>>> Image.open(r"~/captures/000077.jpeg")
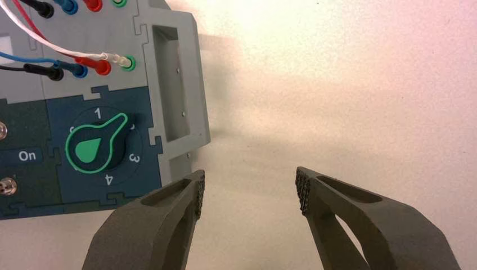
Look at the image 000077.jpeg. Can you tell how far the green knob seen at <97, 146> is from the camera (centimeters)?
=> 19.9 cm
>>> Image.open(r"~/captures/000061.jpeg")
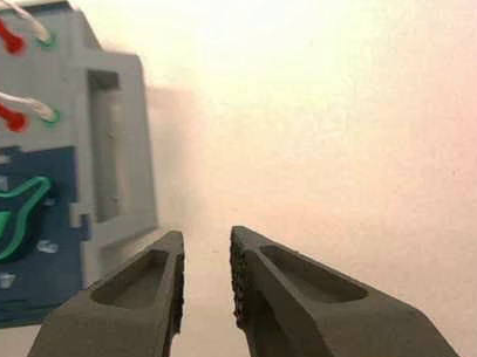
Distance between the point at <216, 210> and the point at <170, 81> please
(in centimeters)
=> 11.6 cm
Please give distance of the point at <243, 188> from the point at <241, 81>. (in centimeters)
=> 9.2 cm
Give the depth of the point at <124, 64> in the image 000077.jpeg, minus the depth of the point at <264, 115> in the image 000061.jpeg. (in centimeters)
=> -20.8 cm
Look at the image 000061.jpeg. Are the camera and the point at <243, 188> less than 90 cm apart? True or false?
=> true
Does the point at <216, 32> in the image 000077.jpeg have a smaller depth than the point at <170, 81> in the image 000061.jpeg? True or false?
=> true
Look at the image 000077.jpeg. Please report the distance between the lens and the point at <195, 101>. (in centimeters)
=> 22.2 cm
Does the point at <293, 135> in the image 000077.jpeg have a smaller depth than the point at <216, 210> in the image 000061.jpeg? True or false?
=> true
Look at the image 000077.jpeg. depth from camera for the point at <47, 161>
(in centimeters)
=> 22.3 cm
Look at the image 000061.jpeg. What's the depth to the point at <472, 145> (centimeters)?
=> 41.4 cm
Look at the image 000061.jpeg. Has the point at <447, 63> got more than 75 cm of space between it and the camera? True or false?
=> false
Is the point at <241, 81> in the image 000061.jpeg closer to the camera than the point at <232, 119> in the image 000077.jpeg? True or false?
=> false
